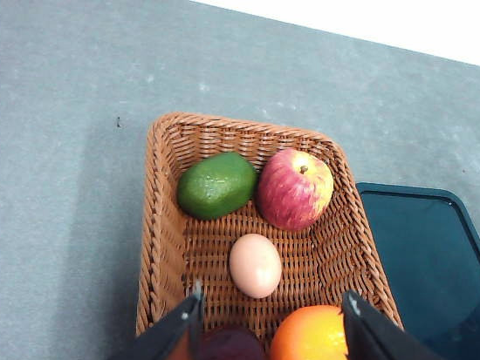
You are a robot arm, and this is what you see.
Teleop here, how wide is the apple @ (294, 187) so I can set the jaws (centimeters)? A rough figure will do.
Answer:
approx. 7cm
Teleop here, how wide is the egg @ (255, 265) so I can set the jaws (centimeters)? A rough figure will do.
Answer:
approx. 4cm
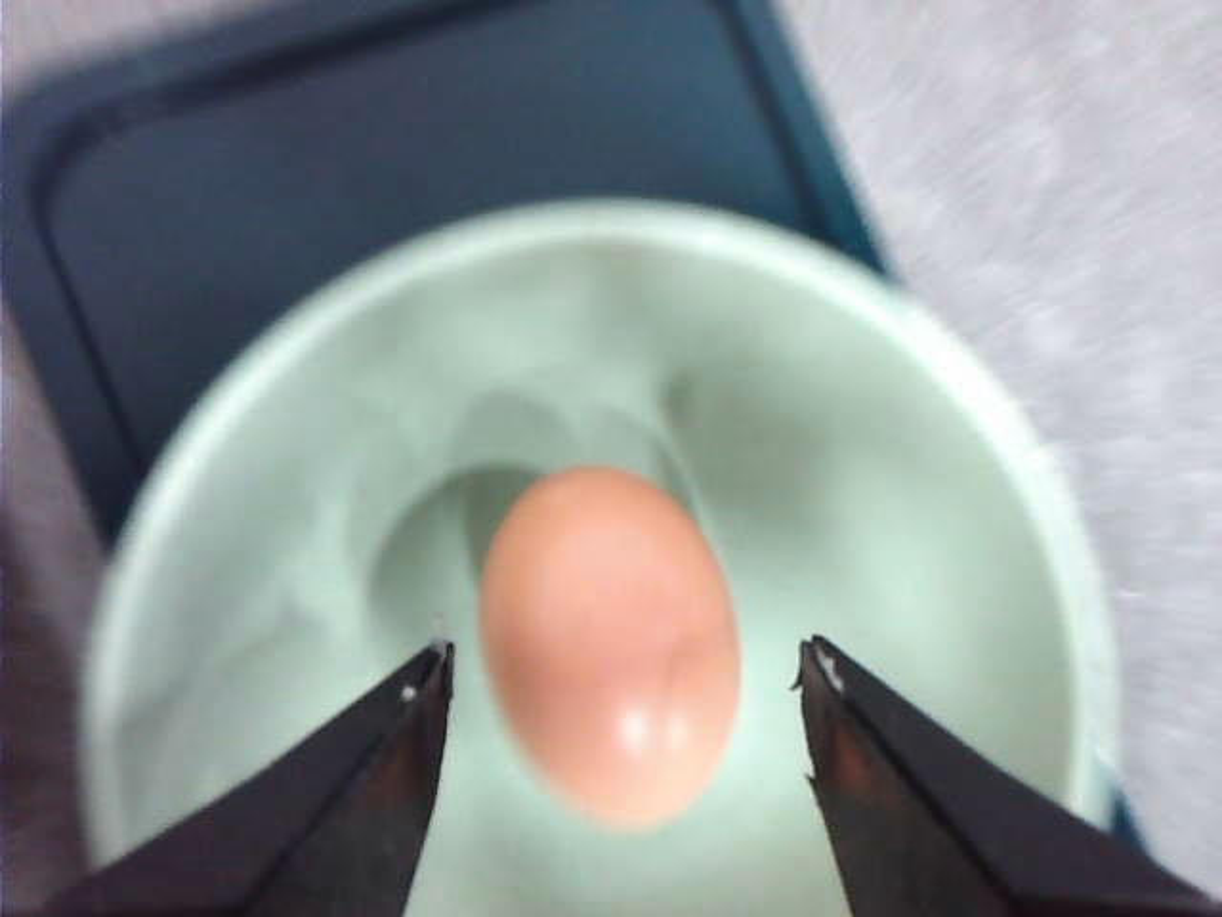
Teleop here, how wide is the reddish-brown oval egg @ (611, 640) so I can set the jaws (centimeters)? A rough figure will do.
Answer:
approx. 4cm
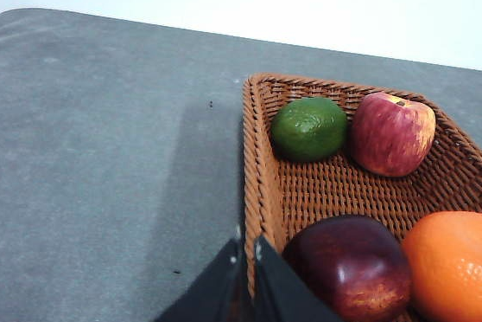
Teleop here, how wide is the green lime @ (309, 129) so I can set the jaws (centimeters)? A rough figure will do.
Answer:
approx. 7cm
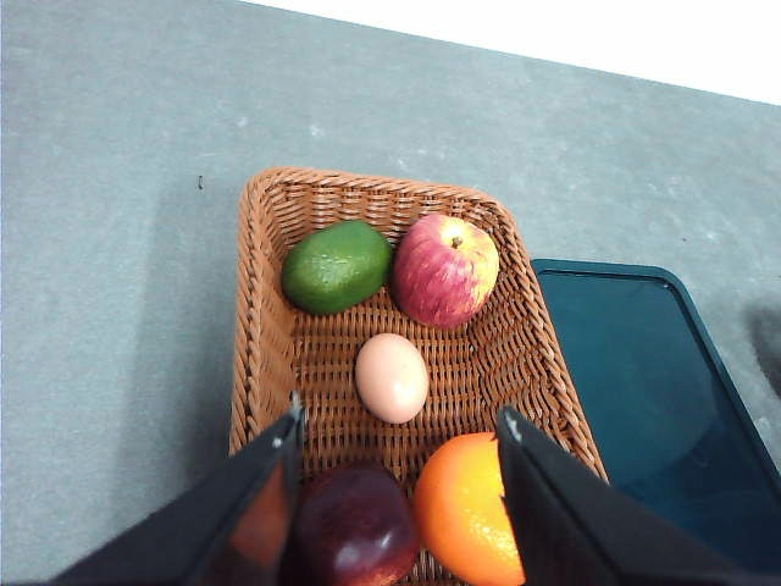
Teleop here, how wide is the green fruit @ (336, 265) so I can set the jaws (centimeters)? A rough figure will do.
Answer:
approx. 5cm
